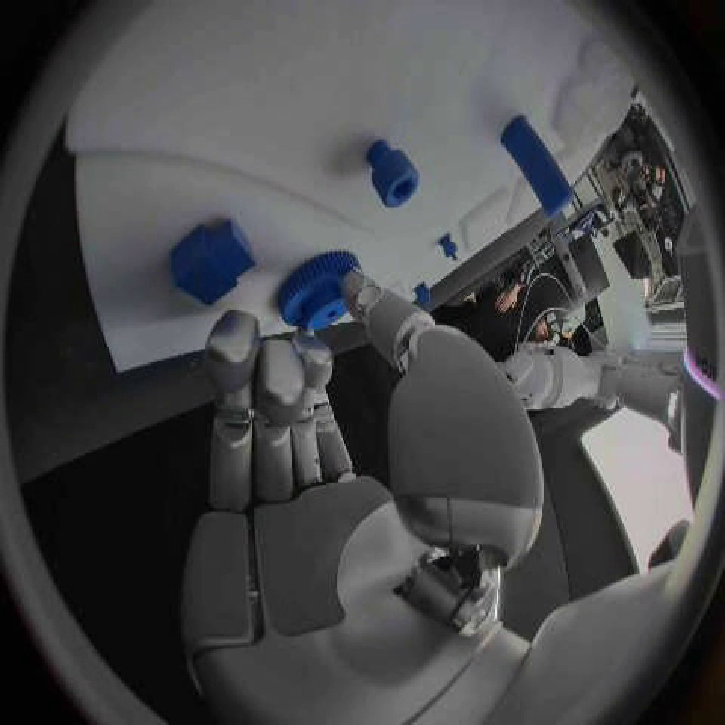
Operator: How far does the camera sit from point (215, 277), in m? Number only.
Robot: 0.060
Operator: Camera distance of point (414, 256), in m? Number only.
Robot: 0.180
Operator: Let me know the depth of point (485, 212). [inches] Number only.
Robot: 5.6
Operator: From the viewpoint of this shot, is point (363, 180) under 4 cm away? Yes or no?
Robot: no
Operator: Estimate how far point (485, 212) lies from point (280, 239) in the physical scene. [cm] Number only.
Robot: 17.3
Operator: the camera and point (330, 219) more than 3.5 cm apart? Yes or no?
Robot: yes
